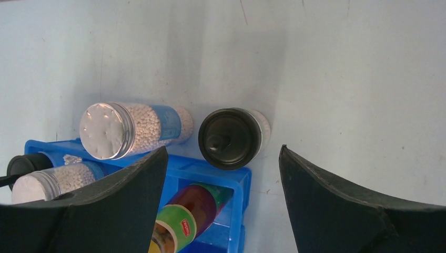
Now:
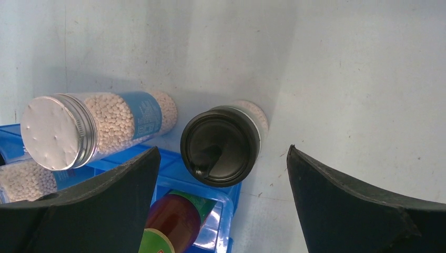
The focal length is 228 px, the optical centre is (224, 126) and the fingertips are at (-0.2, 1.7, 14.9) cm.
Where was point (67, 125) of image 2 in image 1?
[114, 123]
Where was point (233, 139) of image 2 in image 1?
[239, 131]
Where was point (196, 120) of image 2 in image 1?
[210, 117]
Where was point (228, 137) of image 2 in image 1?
[235, 129]
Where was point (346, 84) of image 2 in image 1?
[332, 89]
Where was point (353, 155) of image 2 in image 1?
[346, 149]
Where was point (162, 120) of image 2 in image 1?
[181, 128]
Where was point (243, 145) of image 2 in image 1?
[247, 136]
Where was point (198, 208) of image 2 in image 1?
[214, 196]
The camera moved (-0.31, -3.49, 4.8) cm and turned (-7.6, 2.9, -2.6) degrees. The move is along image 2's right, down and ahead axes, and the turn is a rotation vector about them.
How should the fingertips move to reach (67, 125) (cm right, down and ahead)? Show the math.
In image 1: (114, 123)
Lens distortion: small
With the camera's turn undone = (114, 123) rotated by (7.6, -2.9, 2.6) degrees = (99, 87)
Parallax in y = 87 - 125 = -38 px
Pixels from centre = 87 - 126 = -39 px
Depth = (focal length * move down - pixels from centre * move ahead) / parallax = (228 * (-3.49) - (-39) * 4.8) / (-38) = (-795.72 - (-187.2)) / (-38) = -608.52 / (-38) = 16.0 cm
Right of the camera: about -11.2 cm
Down from the camera: about -0.1 cm
From the fingertips = (right, down, depth) - fingertips = (-11.2, -0.1, 16.0) - (-0.2, 1.7, 14.9) = (-11.0, -1.8, 1.1) cm
Between the fingers? no
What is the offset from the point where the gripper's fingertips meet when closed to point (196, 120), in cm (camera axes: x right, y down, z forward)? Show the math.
In image 1: (210, 117)
Lens distortion: small
With the camera's turn undone = (210, 117) rotated by (7.6, -2.9, 2.6) degrees = (199, 85)
Parallax in y = 85 - 120 = -35 px
Pixels from centre = 85 - 126 = -41 px
Depth = (focal length * move down - pixels from centre * move ahead) / parallax = (228 * (-3.49) - (-41) * 4.8) / (-35) = (-795.72 - (-196.8)) / (-35) = -598.92 / (-35) = 17.1 cm
Right of the camera = (x - centre x) * depth / focal length = (196 - 224) * 17.1 / 228 = -2.1 cm
Down from the camera = (y - centre y) * depth / focal length = (120 - 126) * 17.1 / 228 = -0.5 cm
From the fingertips = (right, down, depth) - fingertips = (-2.1, -0.5, 17.1) - (-0.2, 1.7, 14.9) = (-1.9, -2.2, 2.2) cm
Between the fingers? no
